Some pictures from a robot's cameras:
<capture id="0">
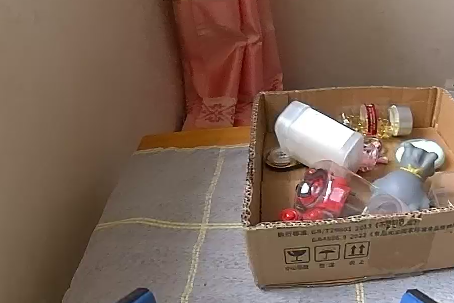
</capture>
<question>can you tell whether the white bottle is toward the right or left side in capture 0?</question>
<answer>right</answer>
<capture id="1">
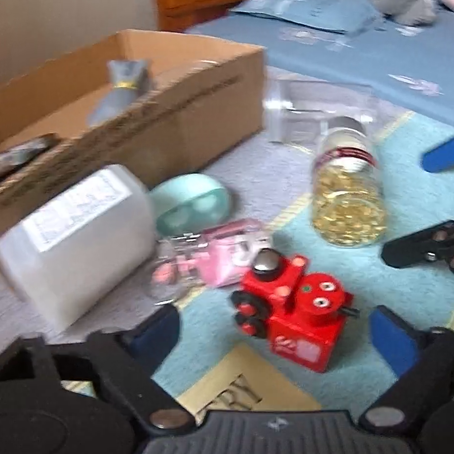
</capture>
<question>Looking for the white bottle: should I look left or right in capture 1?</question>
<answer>left</answer>
